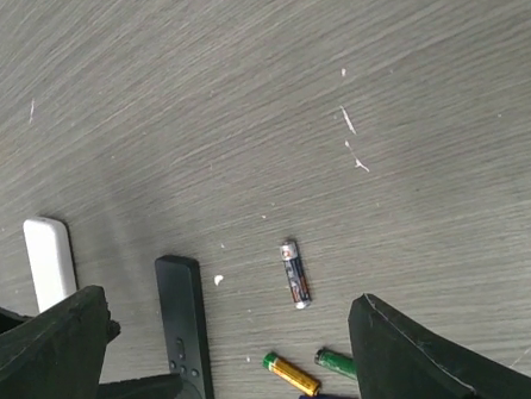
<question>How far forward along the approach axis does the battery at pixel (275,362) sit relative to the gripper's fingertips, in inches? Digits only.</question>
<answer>3.1</answer>
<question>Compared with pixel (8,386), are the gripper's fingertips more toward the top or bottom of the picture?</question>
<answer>top</answer>
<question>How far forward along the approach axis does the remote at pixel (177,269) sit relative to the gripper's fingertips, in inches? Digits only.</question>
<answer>5.7</answer>
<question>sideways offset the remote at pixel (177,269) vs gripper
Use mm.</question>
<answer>43 to the left</answer>
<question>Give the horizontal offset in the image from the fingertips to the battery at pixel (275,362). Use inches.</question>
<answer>1.1 to the right</answer>
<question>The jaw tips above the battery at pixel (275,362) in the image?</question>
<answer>yes</answer>
